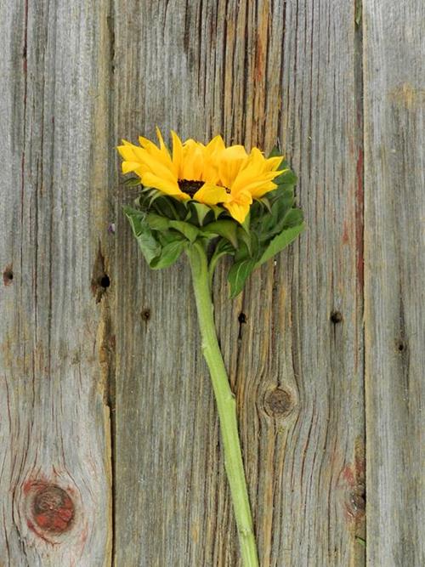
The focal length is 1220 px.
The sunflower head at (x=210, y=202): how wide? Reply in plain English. That'd be about 4 inches.
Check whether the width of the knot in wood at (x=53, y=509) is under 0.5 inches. no
